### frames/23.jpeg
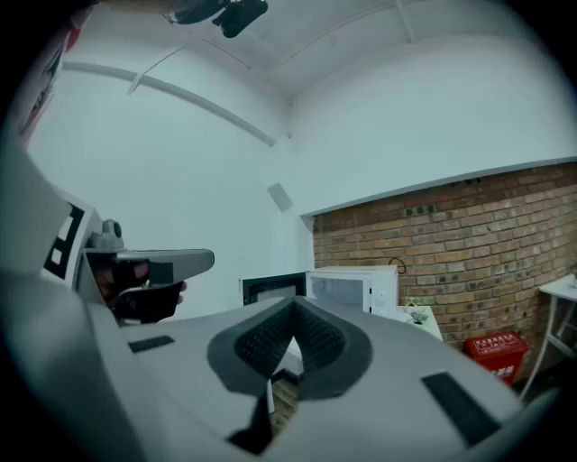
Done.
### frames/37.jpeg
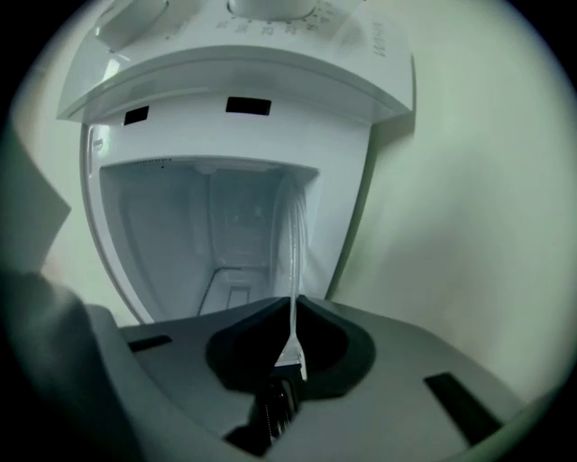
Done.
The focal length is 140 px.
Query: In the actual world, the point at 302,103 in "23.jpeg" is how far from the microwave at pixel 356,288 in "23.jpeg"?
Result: Roughly 198 cm.
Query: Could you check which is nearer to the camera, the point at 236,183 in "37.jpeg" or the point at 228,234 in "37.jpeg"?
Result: The point at 236,183 in "37.jpeg", by the look of it.
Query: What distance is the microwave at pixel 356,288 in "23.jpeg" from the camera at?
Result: Depth: 74 cm.
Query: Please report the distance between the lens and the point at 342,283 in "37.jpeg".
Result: That's 13 cm.
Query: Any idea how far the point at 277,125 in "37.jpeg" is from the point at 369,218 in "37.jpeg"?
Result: Approximately 9 cm.
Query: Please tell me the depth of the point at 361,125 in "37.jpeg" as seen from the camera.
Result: Approximately 7 cm.
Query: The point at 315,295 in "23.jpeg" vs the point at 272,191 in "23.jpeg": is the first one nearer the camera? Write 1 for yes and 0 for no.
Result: 1
